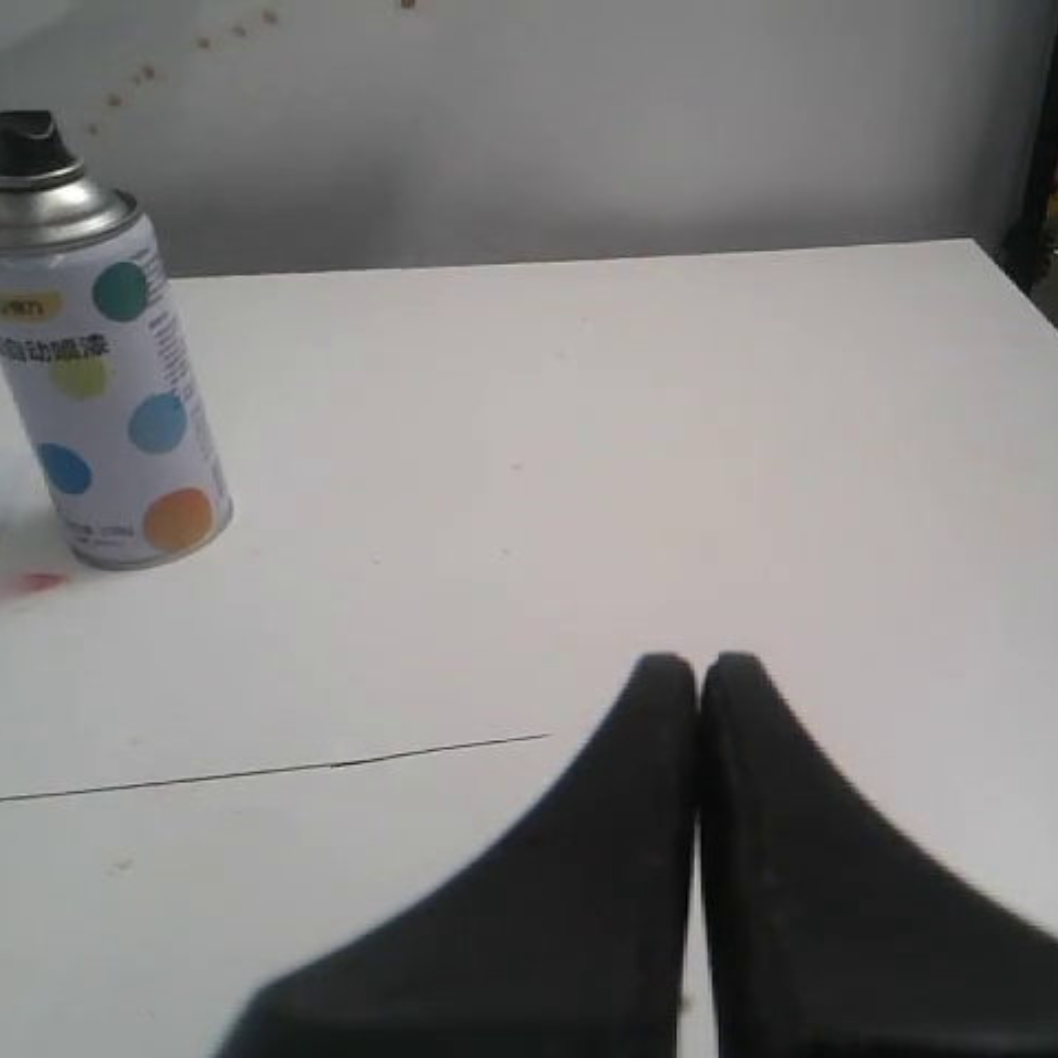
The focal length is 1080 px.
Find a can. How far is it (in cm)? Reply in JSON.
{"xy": [104, 364], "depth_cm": 38.2}
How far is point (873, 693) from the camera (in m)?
0.38
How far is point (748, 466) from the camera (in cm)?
49.6
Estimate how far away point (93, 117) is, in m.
0.69
